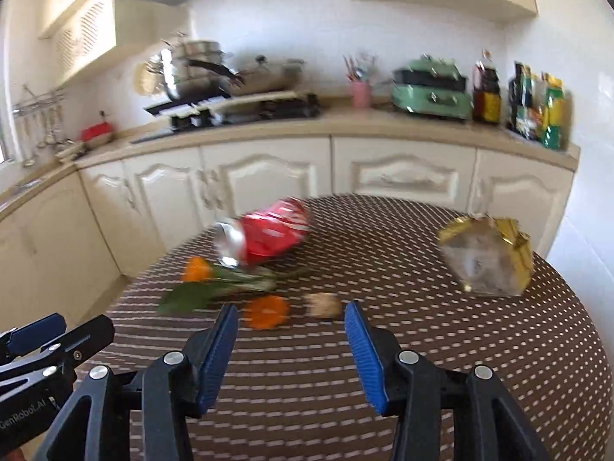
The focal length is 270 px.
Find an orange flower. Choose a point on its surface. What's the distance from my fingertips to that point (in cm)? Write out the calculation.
Where the fingertips would meet: at (293, 313), depth: about 12.9 cm
Orange flower: at (264, 313), depth: about 23.2 cm
Forward = object depth - fingertip depth = 23.2 - 12.9 = 10.3 cm
Right of the fingertips: about -2.5 cm
Down from the fingertips: about 2.9 cm
Total distance = sqrt(forward^2 + right^2 + down^2) = sqrt(10.3^2 + (-2.5)^2 + 2.9^2) = 11.0 cm
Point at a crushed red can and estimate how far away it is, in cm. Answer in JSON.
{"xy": [250, 240], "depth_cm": 25.8}
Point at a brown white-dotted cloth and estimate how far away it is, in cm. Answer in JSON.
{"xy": [293, 449], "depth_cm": 12.9}
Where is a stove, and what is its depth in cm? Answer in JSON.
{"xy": [305, 106], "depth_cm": 89.1}
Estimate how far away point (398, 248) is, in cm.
29.7
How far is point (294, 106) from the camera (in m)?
0.898
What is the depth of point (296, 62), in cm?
77.5
